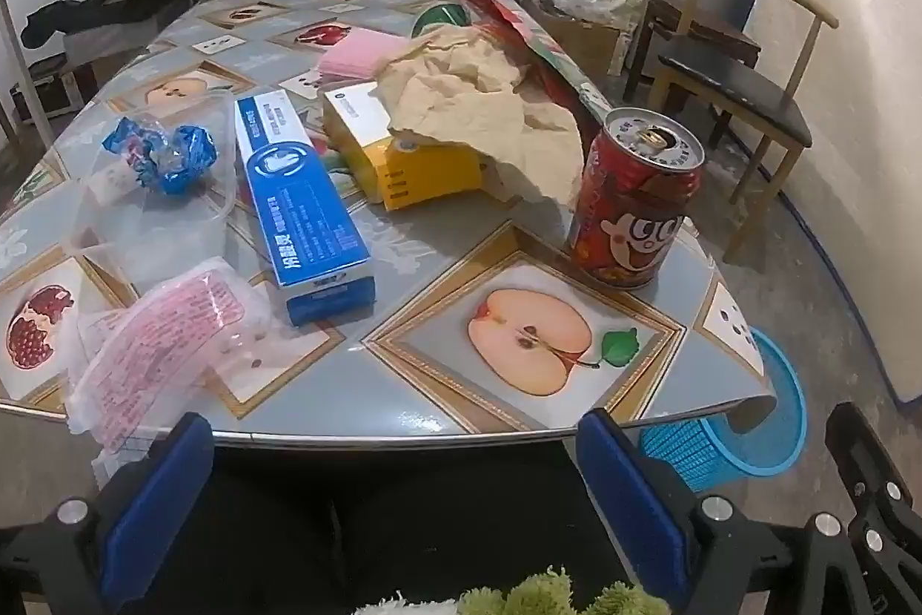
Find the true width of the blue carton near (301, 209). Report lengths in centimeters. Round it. 5 centimeters wide.
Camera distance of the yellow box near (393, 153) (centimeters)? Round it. I'd say 28 centimeters.
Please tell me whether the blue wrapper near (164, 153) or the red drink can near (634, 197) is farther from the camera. The blue wrapper is further.
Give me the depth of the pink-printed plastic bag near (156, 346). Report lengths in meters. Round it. About 0.19 meters from the camera.
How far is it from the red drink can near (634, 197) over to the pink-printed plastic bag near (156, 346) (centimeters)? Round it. That's roughly 24 centimeters.
